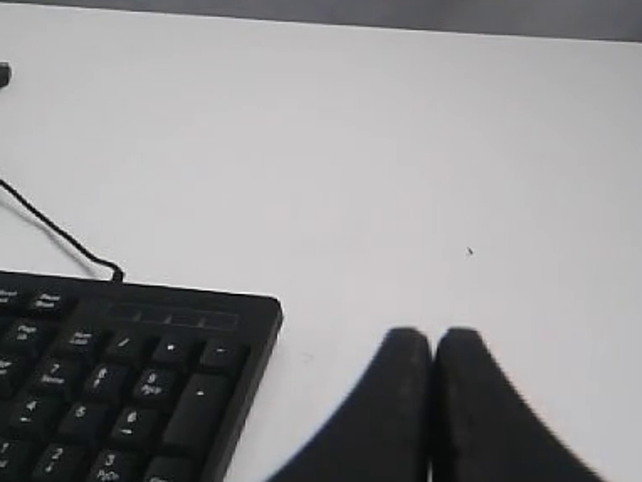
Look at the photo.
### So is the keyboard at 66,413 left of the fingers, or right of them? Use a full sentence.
To line up with the keyboard at 66,413, the gripper must shift left.

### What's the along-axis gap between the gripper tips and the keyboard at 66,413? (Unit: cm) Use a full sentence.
For the fingertips to be even with the keyboard at 66,413, the arm must advance 16.6 centimetres.

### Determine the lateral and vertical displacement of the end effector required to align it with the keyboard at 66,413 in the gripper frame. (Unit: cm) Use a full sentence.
Aligning the claw with the keyboard at 66,413 in the end effector's frame takes 13.3 centimetres left and 11.1 centimetres down.

